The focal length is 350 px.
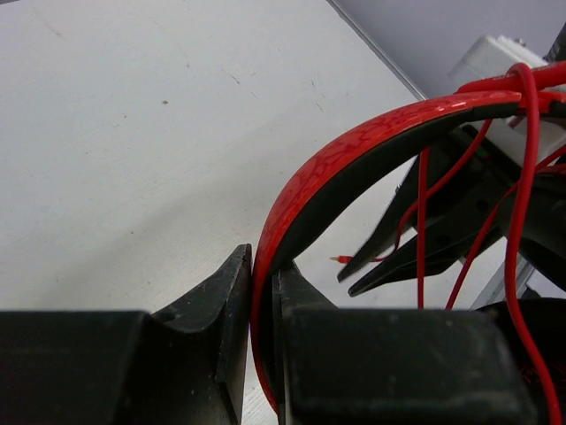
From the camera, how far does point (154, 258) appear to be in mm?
385

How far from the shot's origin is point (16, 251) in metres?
0.347

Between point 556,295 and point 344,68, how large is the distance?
0.503 m

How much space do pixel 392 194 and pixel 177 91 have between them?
1.118 ft

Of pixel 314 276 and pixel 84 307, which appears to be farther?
pixel 314 276

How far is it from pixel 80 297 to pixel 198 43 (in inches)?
15.10

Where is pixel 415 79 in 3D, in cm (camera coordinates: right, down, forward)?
(26.8, -26.4, 66.6)

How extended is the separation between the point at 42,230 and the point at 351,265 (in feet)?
1.048

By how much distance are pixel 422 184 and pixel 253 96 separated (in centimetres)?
35.9

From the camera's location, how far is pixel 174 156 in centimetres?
43.6

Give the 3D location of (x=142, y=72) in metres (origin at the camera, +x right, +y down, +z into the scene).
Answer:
(-0.180, -0.194, 0.465)

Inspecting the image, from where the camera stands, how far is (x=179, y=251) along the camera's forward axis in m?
0.396

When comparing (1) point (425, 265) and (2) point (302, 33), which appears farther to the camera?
(2) point (302, 33)

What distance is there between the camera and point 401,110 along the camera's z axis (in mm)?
111

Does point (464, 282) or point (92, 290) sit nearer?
point (92, 290)

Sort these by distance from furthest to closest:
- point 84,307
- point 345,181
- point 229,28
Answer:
point 229,28
point 84,307
point 345,181

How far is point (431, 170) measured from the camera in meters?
0.208

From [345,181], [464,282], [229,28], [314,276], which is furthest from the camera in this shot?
[229,28]

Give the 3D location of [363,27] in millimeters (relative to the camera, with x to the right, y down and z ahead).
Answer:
(172, -372, 682)

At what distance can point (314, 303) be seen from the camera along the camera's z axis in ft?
0.270

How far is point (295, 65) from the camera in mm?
554

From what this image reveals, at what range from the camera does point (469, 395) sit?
1.32 inches

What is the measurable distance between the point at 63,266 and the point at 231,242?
0.179m
